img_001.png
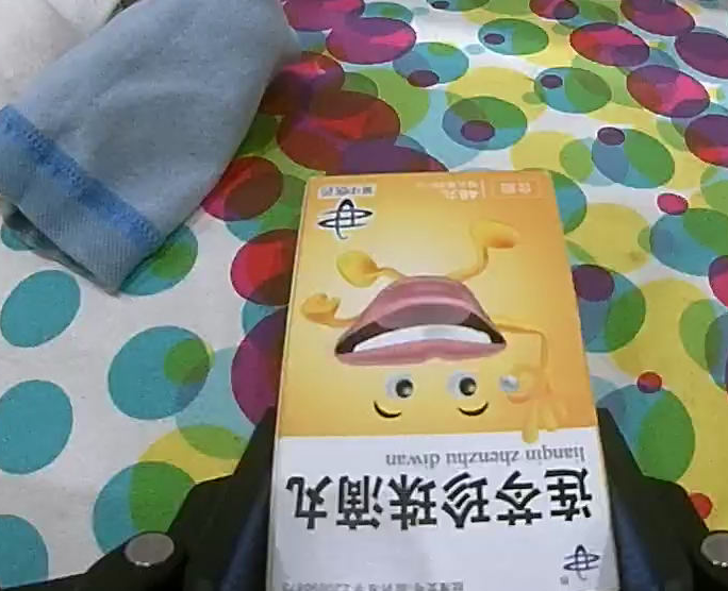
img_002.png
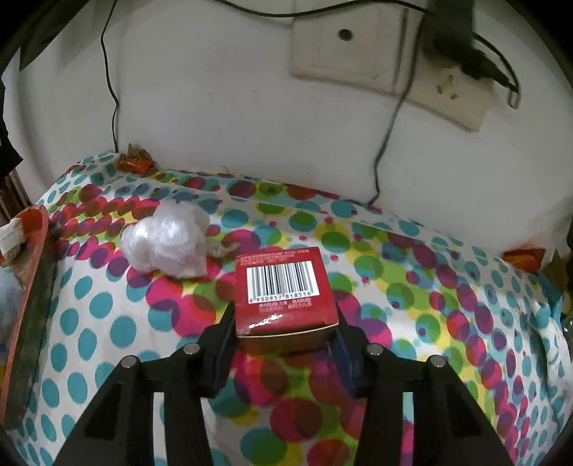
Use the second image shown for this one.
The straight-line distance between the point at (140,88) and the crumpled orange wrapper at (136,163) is 108 millimetres.
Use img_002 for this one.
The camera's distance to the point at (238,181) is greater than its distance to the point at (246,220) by 35 millimetres.
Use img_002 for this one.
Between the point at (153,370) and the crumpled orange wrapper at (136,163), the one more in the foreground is the point at (153,370).
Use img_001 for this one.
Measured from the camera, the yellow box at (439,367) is 106 millimetres away.
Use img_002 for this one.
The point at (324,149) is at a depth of 188 millimetres.
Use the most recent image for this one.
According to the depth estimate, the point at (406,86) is 115 millimetres from the camera.
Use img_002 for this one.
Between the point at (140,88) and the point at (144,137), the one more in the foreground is the point at (140,88).
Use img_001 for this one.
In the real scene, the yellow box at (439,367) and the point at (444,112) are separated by 107 millimetres, point to point.
